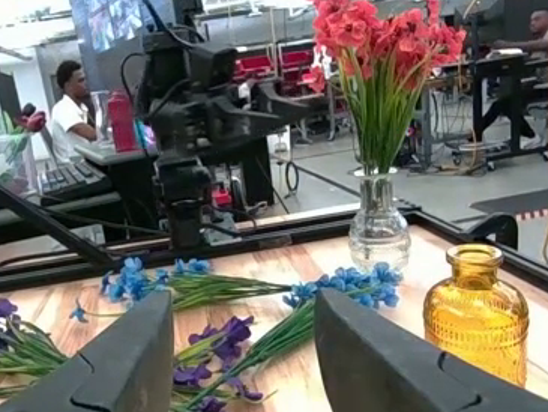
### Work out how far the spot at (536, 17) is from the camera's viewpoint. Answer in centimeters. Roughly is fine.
440 cm

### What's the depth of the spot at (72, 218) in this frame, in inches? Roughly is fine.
43 in

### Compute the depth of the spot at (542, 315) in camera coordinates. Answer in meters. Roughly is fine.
0.50 m

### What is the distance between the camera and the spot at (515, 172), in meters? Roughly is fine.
4.19 m

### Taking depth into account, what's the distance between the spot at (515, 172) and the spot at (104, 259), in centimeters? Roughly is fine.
406 cm

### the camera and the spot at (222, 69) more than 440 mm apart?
yes

